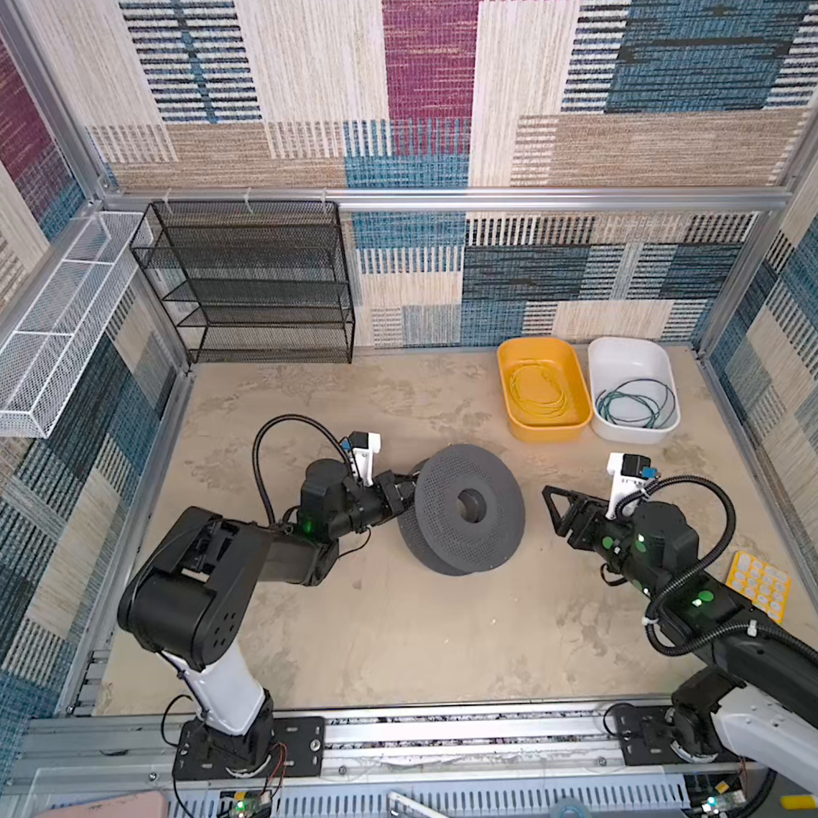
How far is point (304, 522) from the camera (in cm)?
75.4
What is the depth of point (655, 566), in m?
0.633
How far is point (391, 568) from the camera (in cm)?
90.5
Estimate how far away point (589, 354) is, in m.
1.145
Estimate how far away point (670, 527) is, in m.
0.613
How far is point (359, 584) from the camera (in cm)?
88.5
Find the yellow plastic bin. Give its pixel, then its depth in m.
(544, 391), 1.150 m
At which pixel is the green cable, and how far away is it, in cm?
(636, 403), 113.1 cm
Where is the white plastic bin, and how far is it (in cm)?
(634, 383), 114.1 cm
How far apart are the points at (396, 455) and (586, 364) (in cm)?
44.2
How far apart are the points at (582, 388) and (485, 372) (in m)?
0.217
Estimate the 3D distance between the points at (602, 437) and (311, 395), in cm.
60.2
